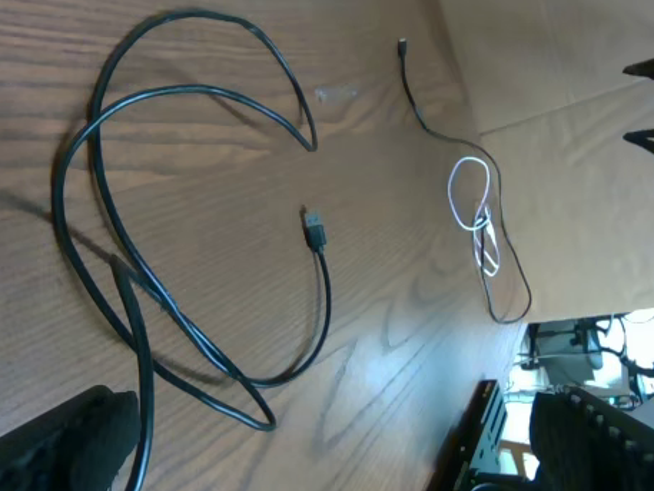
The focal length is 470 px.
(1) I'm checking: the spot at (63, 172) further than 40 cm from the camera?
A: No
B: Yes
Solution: A
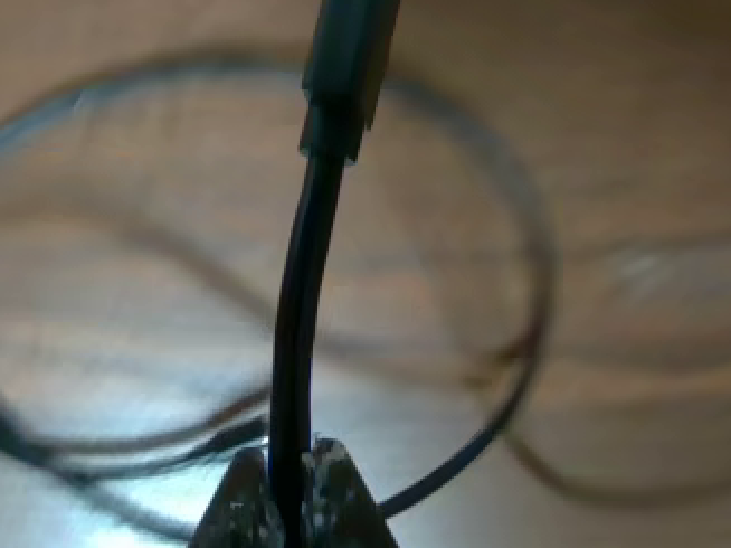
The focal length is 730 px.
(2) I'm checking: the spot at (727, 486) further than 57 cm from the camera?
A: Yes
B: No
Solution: B
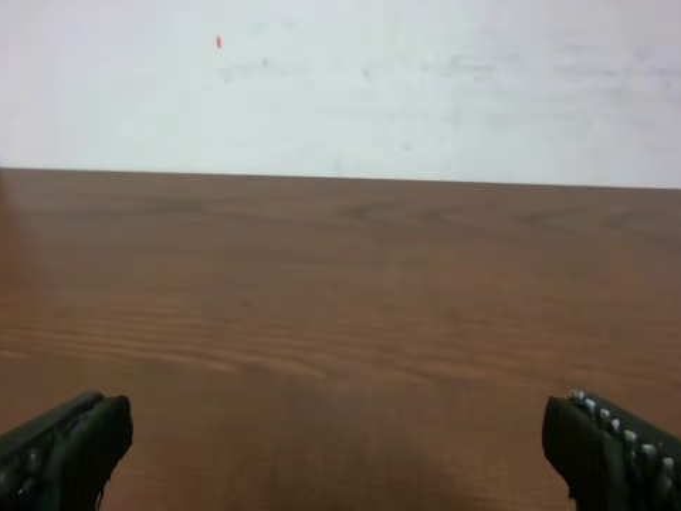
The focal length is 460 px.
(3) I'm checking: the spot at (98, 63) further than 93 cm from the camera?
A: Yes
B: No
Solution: B
